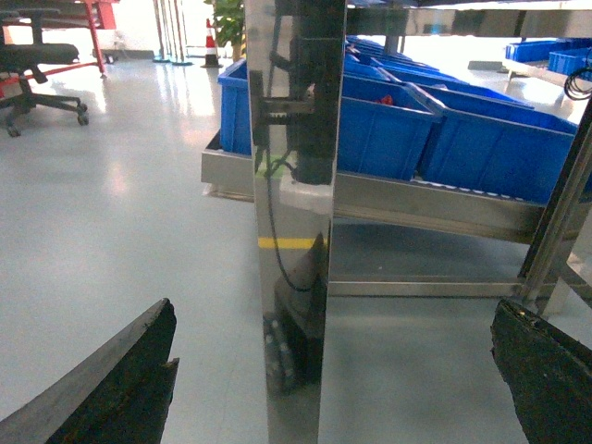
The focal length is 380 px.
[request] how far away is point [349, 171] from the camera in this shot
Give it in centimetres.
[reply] I'd estimate 86.9 centimetres.
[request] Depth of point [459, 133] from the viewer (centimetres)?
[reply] The camera is 82.1 centimetres from point [459, 133].
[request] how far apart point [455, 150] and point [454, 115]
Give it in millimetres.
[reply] Roughly 84 millimetres in a straight line.
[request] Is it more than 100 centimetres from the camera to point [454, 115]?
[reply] no
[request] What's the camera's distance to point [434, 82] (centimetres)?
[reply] I'd estimate 147.4 centimetres.
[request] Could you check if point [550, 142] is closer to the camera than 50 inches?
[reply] yes
